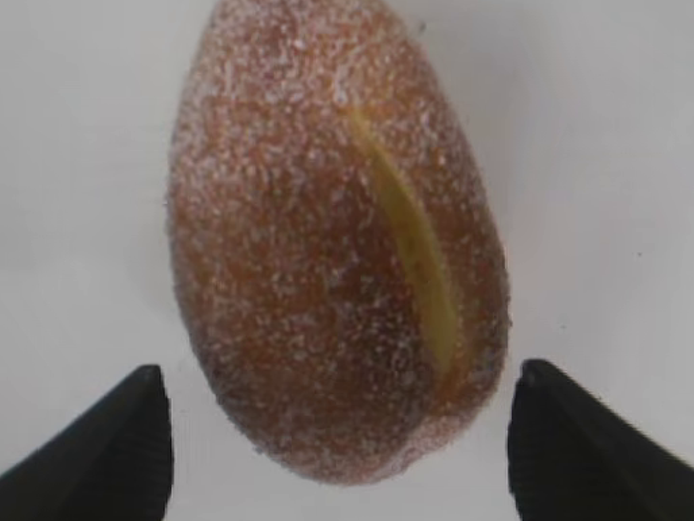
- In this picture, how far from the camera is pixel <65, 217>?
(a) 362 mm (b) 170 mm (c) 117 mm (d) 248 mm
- b
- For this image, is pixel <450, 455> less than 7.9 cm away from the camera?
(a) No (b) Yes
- a
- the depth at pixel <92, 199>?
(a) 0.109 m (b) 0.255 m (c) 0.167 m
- c
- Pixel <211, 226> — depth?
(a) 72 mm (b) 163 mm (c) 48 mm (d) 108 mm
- d
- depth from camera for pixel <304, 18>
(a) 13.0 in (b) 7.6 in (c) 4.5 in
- c
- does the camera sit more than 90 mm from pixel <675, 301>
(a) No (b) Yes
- b
